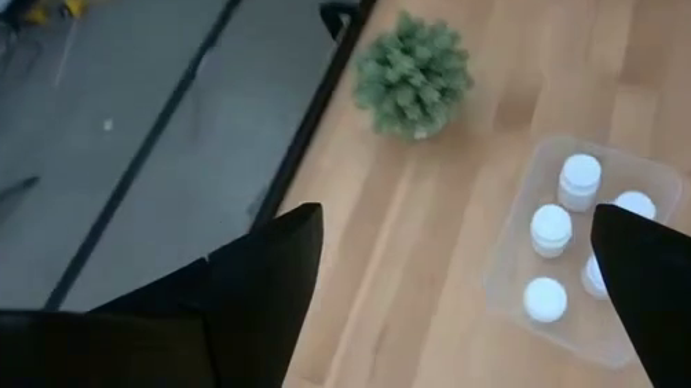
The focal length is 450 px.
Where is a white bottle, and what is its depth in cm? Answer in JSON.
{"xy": [580, 174], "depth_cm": 45.6}
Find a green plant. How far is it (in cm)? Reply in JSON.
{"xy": [415, 80], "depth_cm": 49.5}
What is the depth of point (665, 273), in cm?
7.5
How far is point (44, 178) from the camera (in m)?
1.93
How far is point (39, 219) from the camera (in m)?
1.83
